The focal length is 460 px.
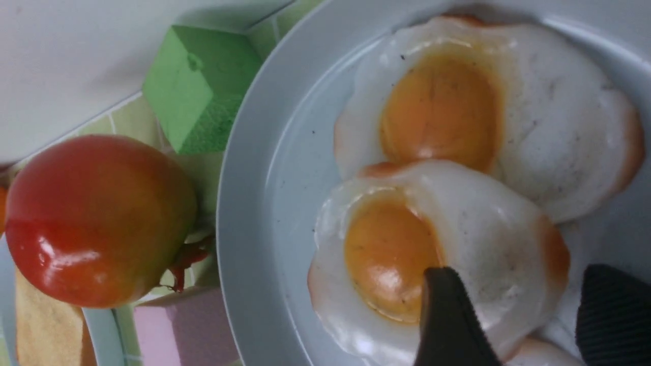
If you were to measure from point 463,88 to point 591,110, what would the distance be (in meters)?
0.033

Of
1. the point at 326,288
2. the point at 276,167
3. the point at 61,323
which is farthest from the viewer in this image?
the point at 61,323

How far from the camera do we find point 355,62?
6.19 inches

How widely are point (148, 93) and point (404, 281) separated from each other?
13.1cm

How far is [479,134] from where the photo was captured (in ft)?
0.426

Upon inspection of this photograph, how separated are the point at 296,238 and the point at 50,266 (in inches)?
3.82

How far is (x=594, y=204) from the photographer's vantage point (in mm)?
121

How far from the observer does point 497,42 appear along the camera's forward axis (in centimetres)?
12.7

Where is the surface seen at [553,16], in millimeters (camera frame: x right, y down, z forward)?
(55, -44, 117)

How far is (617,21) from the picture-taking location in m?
0.106

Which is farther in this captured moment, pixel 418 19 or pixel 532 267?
pixel 418 19

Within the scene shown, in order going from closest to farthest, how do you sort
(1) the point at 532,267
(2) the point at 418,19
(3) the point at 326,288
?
(1) the point at 532,267
(2) the point at 418,19
(3) the point at 326,288

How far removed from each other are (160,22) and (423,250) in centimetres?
12.7

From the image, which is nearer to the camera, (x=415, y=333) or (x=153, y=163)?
(x=415, y=333)

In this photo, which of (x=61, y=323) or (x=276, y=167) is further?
(x=61, y=323)

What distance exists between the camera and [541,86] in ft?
0.401

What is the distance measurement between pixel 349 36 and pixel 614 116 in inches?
3.23

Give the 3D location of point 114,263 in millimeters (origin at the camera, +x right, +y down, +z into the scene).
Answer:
(-89, 29, 186)

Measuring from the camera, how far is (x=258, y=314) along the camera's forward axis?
201 mm

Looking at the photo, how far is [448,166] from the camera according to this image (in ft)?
0.423

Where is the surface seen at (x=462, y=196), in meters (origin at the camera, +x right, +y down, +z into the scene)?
(0.034, 0.001, 0.123)

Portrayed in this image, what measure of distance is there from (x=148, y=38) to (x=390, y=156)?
0.110m

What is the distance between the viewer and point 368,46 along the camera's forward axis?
153 mm
